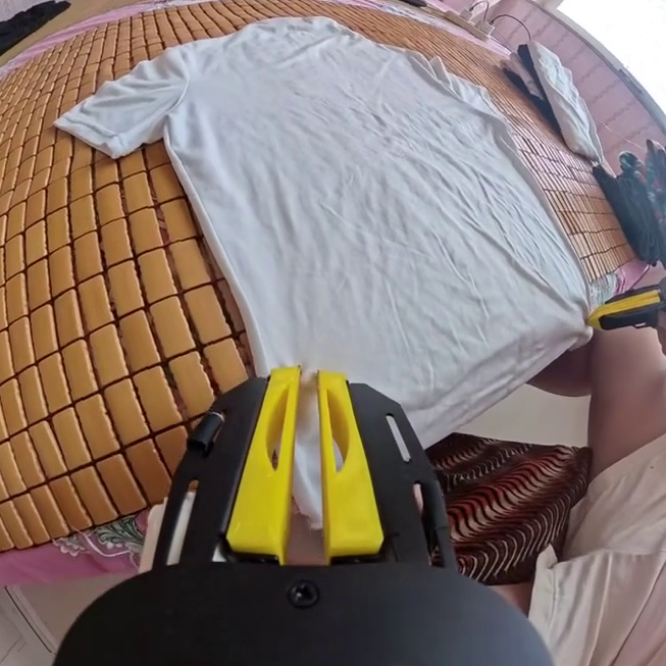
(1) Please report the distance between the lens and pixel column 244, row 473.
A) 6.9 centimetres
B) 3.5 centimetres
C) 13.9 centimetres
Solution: A) 6.9 centimetres
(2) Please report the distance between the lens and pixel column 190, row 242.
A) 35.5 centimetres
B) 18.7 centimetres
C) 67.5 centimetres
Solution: B) 18.7 centimetres
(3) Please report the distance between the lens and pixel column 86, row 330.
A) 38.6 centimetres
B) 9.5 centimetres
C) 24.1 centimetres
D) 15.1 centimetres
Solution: D) 15.1 centimetres
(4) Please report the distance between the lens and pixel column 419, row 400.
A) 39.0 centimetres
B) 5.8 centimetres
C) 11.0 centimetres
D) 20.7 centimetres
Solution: D) 20.7 centimetres
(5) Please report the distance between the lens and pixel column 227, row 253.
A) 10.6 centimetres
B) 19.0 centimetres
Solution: B) 19.0 centimetres
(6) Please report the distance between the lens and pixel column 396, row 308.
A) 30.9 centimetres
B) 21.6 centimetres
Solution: B) 21.6 centimetres
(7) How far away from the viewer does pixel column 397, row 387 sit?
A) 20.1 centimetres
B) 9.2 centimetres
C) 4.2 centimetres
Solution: A) 20.1 centimetres
